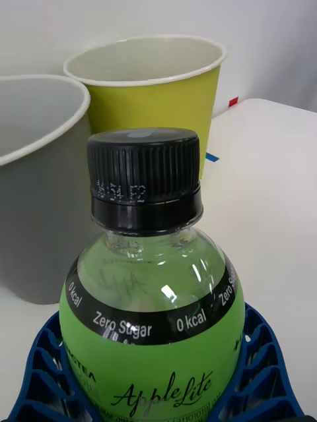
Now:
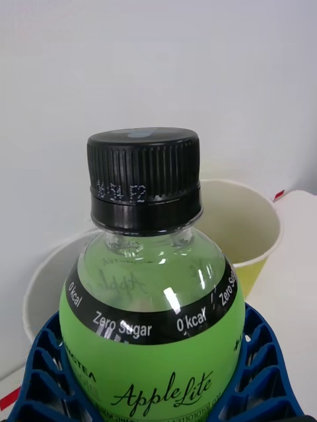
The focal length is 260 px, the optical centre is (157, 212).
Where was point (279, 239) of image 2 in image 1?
[221, 58]
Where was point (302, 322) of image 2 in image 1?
[266, 203]
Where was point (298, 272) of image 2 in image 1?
[257, 163]
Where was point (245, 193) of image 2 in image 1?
[183, 47]
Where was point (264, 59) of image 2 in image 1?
out of view
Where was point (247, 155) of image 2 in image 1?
[187, 27]
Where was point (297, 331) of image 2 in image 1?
[261, 212]
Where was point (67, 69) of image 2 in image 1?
out of view
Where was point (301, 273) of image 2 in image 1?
[261, 163]
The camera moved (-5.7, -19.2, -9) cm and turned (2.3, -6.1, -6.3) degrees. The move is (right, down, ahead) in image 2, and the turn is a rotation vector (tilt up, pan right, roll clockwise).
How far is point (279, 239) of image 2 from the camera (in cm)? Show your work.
Same point in image 1: (221, 58)
Lens distortion: small
Without the rotation = (221, 58) rotated by (-2.3, 6.1, 6.3) degrees = (266, 76)
Shift in y = 76 - 239 = -163 px
Pixels from centre = 76 - 212 = -136 px
Depth = (focal length * move down - pixels from centre * move ahead) / shift = (260 * (-19.2) - (-136) * (-9)) / (-163) = (-4992 - 1224) / (-163) = -6216 / (-163) = 38.1 cm
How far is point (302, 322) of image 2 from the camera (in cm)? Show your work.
Same point in image 1: (266, 203)
Lens distortion: small
Without the rotation = (266, 203) rotated by (-2.3, 6.1, 6.3) degrees = (300, 227)
Shift in y = 227 - 322 = -95 px
Pixels from centre = 227 - 212 = 15 px
Depth = (focal length * move down - pixels from centre * move ahead) / shift = (260 * (-19.2) - 15 * (-9)) / (-95) = (-4992 - (-135)) / (-95) = -4857 / (-95) = 51.1 cm
